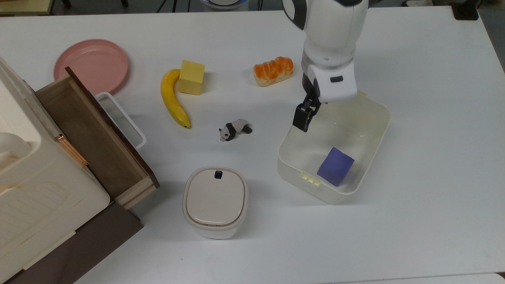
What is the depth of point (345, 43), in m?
0.542
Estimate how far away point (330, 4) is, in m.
0.491
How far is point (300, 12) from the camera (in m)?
0.562
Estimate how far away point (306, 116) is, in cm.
69.4
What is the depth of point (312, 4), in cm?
52.1
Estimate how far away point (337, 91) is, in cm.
58.9
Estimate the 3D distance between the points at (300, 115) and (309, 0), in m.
0.236
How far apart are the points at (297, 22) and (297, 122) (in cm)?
21.6
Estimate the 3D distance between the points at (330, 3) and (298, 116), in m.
0.257
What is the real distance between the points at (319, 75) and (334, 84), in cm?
2.8
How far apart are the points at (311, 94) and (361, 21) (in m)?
0.190
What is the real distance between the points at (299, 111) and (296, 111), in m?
0.008
